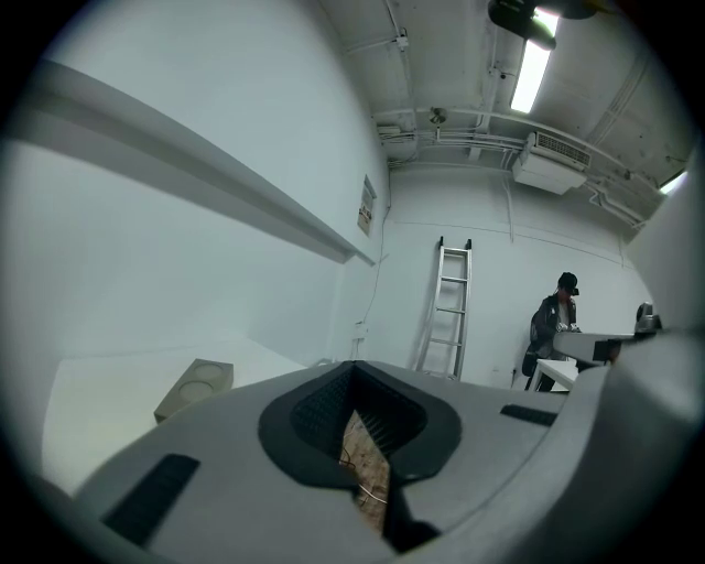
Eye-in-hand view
Report the depth value at the point at (463, 150).
1: 101.3 centimeters 2: 181.0 centimeters
2: 181.0 centimeters
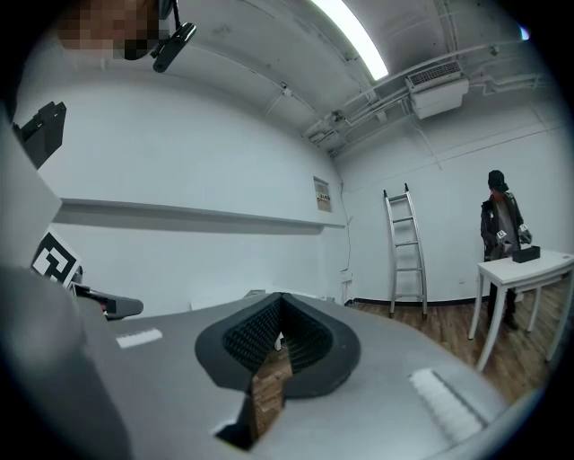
Report the depth value at the point at (302, 276).
1: 557.0 centimeters 2: 308.5 centimeters 3: 170.9 centimeters 4: 94.6 centimeters
3: 170.9 centimeters
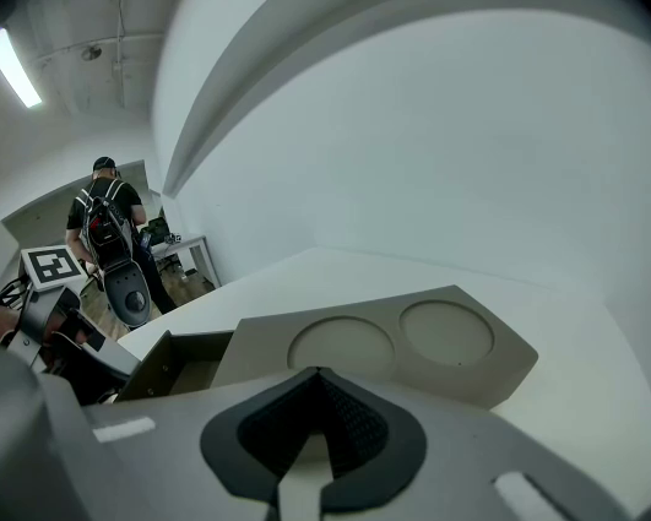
Report the depth value at the point at (335, 115).
1: 42.1 centimeters 2: 19.6 centimeters
1: 42.1 centimeters
